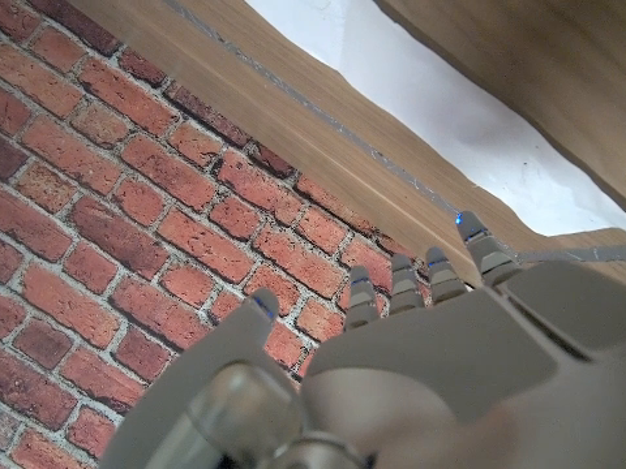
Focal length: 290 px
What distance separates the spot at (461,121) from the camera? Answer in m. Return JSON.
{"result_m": 0.185}
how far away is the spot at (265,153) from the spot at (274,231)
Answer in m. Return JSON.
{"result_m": 0.142}
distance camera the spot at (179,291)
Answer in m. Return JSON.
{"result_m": 0.548}
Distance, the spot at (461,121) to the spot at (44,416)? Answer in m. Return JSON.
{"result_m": 0.730}
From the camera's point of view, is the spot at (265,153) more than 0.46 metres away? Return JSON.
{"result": true}
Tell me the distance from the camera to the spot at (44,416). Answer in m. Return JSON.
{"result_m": 0.530}
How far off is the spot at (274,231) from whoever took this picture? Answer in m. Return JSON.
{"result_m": 0.562}
